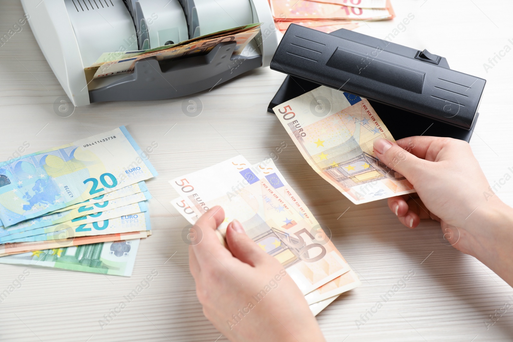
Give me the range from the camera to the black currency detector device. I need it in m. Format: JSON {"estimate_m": 0.429}
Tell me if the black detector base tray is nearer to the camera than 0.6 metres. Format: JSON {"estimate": true}
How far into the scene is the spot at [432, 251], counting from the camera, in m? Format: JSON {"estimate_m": 0.408}
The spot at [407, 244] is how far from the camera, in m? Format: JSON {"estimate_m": 0.411}
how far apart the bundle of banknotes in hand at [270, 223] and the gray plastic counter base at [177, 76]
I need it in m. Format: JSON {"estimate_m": 0.167}
